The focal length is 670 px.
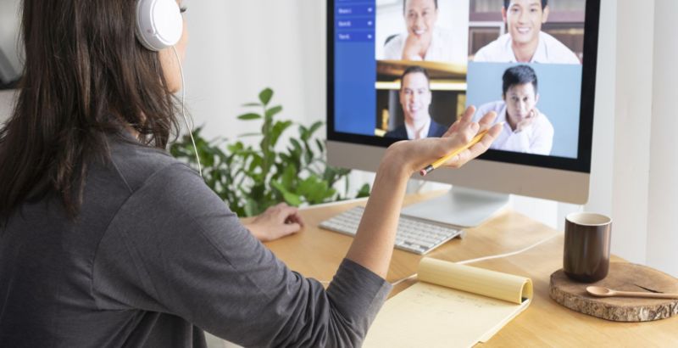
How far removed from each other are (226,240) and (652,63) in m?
0.99

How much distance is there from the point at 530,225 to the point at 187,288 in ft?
2.74

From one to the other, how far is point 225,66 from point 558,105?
1.75 m

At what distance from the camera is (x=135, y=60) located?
29.5 inches

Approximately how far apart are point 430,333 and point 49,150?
0.51m

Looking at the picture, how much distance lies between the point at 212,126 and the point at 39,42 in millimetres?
1953

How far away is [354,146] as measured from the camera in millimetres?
1450

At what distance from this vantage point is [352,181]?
110 inches

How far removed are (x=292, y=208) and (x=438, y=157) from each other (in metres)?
0.58

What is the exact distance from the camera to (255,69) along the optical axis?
2.71m

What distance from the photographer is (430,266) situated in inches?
40.5

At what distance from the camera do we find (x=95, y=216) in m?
0.67

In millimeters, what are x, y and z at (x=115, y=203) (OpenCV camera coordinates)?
(-222, 29, 665)

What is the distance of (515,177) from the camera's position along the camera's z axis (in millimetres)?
1223

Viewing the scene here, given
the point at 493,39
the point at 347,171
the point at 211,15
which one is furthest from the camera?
the point at 211,15

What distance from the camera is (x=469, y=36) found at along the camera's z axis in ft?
4.02

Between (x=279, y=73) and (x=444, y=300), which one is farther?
(x=279, y=73)

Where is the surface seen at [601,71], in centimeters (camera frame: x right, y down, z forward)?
(56, -22, 142)

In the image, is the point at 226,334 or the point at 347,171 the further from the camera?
the point at 347,171

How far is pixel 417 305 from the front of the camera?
956 millimetres

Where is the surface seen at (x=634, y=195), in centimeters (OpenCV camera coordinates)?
(61, 4, 137)

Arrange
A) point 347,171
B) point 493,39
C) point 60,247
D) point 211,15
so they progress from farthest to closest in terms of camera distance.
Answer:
point 211,15
point 347,171
point 493,39
point 60,247

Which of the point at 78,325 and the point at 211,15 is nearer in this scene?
the point at 78,325
